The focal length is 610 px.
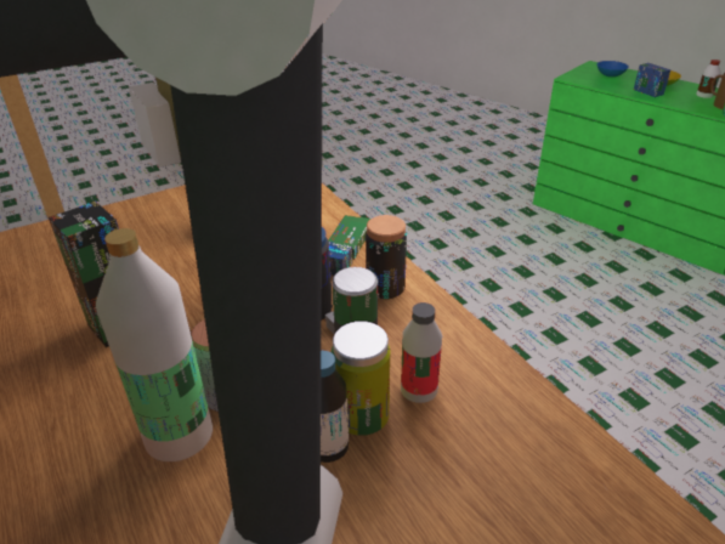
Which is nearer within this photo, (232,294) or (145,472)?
(232,294)

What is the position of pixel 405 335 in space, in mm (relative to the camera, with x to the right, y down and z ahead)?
(56, 84, 800)

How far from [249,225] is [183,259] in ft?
2.874

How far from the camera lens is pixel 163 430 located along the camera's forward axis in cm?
73.9

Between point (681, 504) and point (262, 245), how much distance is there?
65.2 cm

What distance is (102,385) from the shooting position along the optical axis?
882mm

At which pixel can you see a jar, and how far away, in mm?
(386, 254), 971 mm

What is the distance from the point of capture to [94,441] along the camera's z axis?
0.802 metres

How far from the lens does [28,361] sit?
0.925m

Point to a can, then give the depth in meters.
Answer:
(355, 296), 0.854 meters

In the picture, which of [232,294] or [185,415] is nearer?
[232,294]

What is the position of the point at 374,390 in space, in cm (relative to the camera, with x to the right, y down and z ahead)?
(1.5, 14.6, 75.1)

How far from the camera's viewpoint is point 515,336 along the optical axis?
198.2cm

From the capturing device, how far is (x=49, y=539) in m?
0.692

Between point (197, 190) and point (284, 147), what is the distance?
0.169 ft

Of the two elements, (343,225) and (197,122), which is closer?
(197,122)

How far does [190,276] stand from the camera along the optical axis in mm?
1094

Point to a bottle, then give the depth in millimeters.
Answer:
(420, 355), 793 millimeters

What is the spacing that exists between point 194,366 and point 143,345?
9.0 cm

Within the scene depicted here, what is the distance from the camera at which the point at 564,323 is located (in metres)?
2.032
